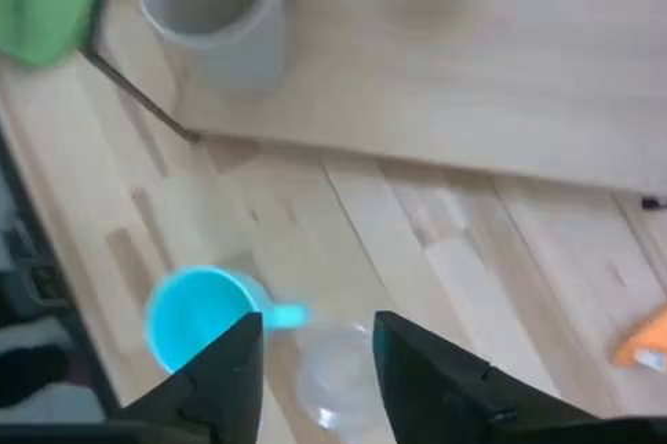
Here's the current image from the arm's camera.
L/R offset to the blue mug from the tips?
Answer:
left: 2.7 inches
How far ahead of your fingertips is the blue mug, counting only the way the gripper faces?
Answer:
9.5 inches
